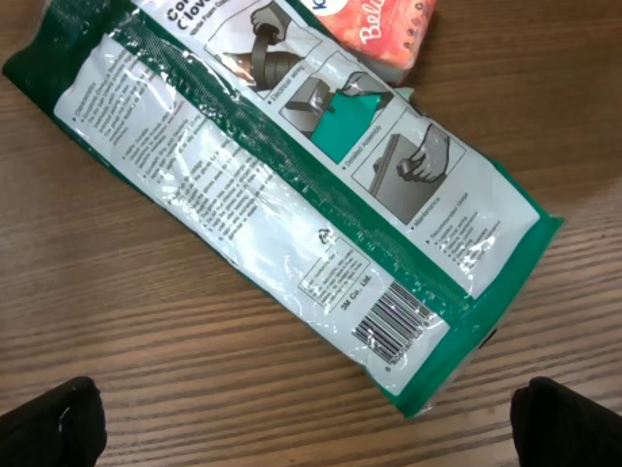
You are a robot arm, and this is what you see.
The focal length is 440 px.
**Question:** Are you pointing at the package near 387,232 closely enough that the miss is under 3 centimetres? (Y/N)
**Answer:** N.

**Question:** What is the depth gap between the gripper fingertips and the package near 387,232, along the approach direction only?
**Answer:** 13.4 centimetres.

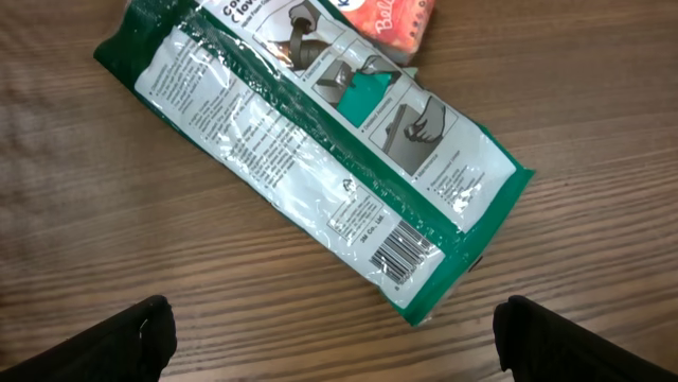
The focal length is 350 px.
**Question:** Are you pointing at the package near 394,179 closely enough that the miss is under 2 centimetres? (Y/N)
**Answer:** N.

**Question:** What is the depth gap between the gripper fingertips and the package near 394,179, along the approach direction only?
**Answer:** 13.5 centimetres.

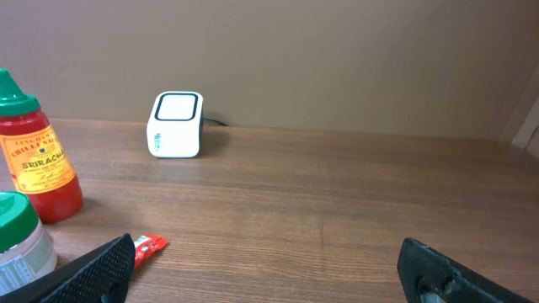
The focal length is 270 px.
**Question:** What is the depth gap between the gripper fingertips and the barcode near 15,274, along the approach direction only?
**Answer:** 9.7 centimetres.

